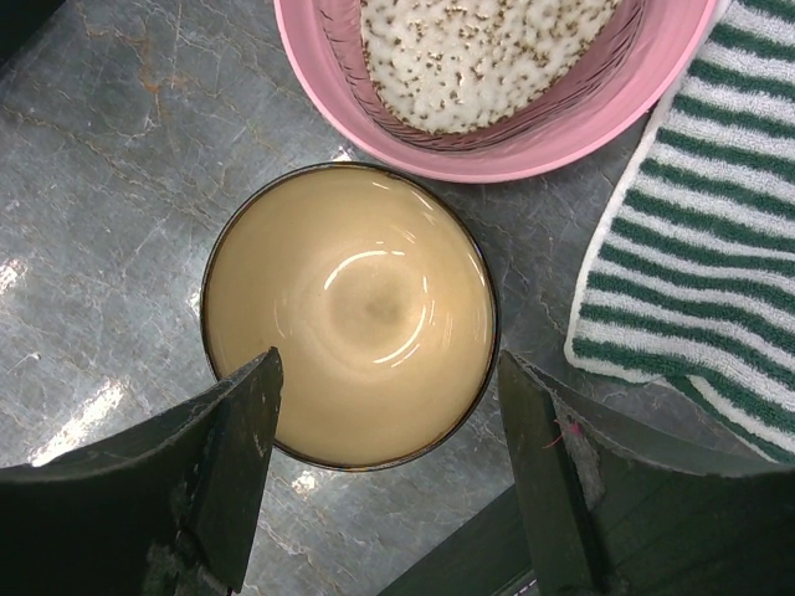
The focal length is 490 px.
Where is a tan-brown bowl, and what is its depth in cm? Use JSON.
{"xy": [348, 317], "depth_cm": 25.9}
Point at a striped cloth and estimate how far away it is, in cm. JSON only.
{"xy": [695, 273], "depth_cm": 22.3}
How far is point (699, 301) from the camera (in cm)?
21.3
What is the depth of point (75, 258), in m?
0.295
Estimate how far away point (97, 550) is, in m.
0.058
